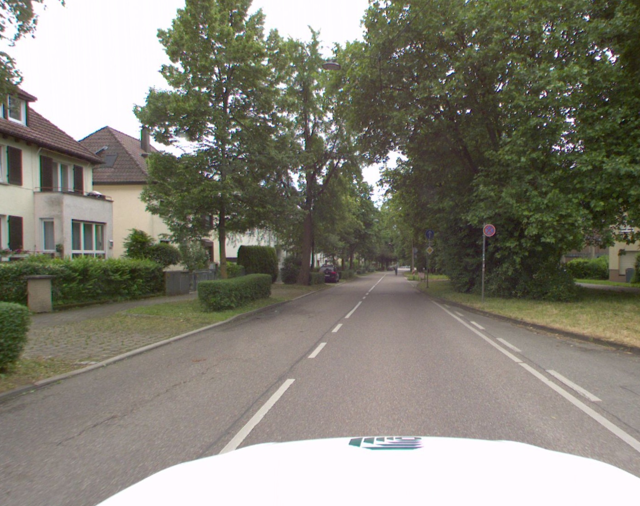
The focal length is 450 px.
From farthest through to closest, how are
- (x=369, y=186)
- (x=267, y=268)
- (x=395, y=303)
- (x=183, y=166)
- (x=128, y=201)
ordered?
1. (x=369, y=186)
2. (x=267, y=268)
3. (x=128, y=201)
4. (x=395, y=303)
5. (x=183, y=166)

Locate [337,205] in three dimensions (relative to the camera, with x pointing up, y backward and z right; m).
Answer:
(3.08, -29.65, 1.34)

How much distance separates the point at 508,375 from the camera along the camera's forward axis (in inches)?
233

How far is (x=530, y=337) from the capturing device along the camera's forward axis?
9.09 metres

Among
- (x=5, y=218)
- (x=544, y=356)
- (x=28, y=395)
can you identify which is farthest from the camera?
(x=5, y=218)

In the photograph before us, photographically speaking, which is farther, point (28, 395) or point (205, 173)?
point (205, 173)

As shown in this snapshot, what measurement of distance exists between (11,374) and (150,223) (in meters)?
24.0

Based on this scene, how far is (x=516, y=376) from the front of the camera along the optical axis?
230 inches

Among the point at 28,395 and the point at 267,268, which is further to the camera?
the point at 267,268

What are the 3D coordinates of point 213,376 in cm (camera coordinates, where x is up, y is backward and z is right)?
(-177, -669, -149)

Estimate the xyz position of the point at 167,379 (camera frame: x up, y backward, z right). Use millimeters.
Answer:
(-1793, -6662, -2108)

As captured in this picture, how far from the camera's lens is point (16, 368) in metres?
7.36

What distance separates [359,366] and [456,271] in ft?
48.4

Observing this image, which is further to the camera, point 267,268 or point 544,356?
point 267,268

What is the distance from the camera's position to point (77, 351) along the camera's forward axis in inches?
352

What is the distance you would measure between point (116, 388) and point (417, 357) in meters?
4.46

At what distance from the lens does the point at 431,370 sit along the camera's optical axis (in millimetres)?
6382

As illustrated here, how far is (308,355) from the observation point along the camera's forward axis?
26.3 ft

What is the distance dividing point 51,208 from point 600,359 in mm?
21934

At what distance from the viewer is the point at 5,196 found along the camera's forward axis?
66.0 ft

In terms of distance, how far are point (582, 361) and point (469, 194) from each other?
1337 cm

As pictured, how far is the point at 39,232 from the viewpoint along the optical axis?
2144 centimetres

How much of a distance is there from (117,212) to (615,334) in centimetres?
2905
